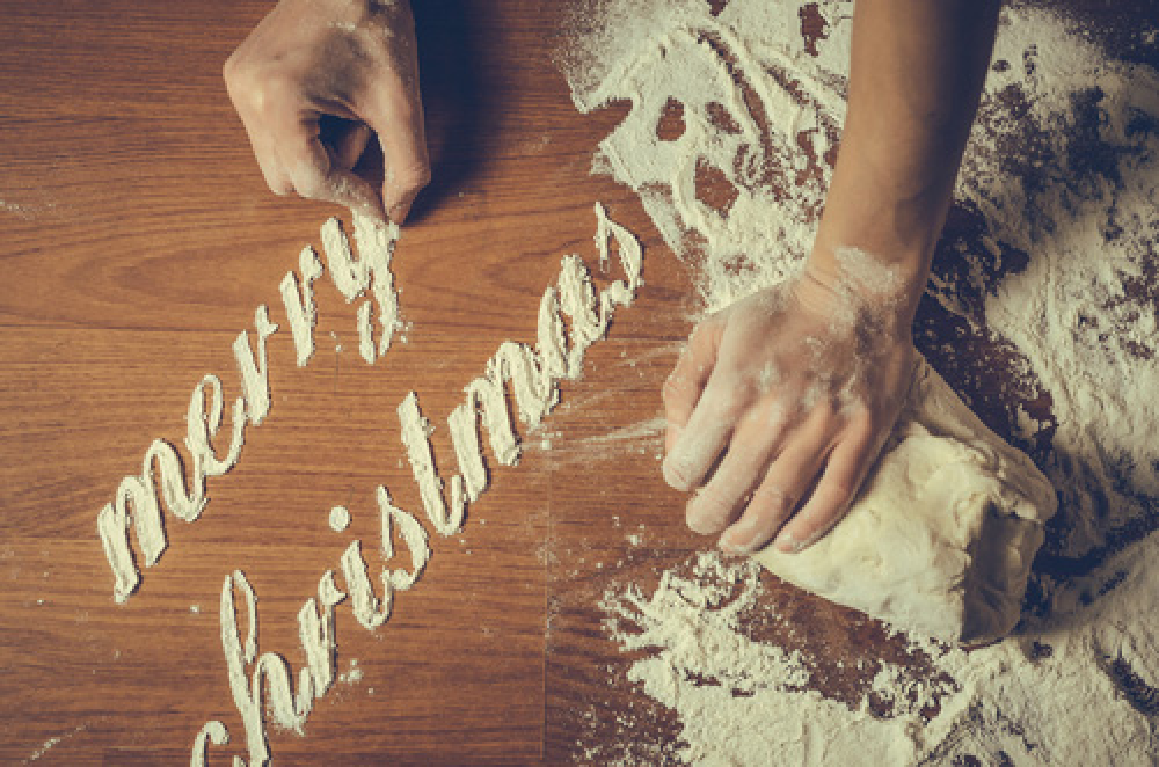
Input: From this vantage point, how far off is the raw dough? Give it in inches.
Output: 17.6 inches
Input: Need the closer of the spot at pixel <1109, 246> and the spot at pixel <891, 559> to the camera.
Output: The spot at pixel <891, 559>
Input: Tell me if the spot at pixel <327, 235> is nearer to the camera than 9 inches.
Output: No
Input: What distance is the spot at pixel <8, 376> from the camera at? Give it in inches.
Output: 21.5 inches
